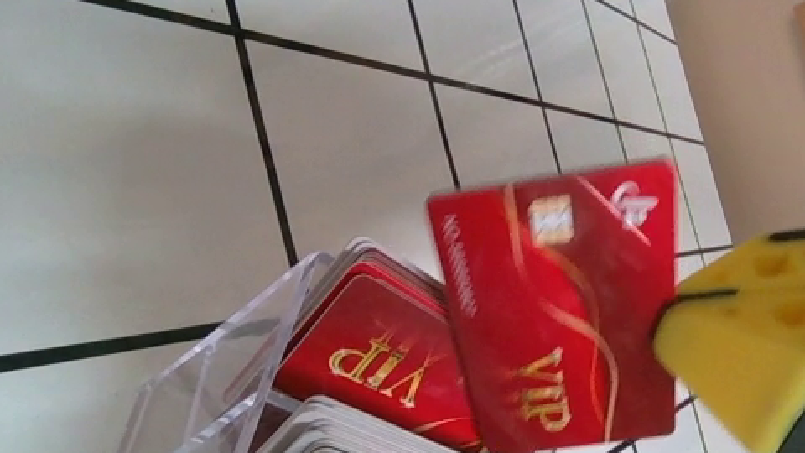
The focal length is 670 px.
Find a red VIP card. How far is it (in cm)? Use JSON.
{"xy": [557, 265], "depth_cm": 15.3}
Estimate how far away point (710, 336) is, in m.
0.15
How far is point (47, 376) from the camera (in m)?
0.16
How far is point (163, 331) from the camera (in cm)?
18.2
